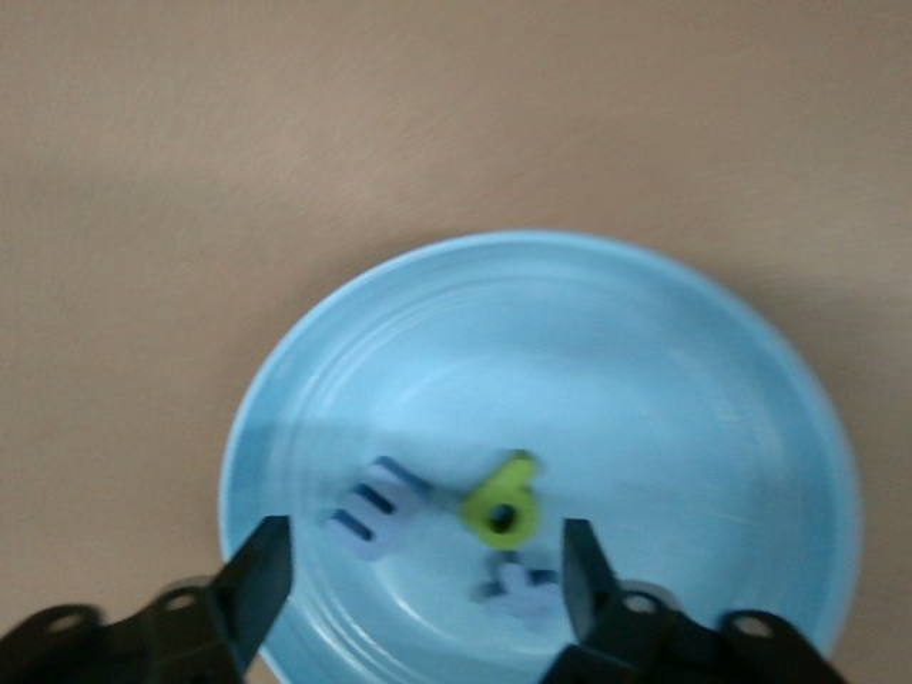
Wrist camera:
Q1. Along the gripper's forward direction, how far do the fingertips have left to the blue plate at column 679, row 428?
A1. Roughly 2.4 cm.

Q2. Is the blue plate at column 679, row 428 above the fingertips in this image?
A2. Yes.

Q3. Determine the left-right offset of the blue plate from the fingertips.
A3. 8.4 cm to the right to line up with the blue plate.

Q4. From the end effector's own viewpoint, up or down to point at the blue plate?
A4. Nudge it up.

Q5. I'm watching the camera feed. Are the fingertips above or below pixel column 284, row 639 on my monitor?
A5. The fingertips appear above pixel column 284, row 639 in the shot.

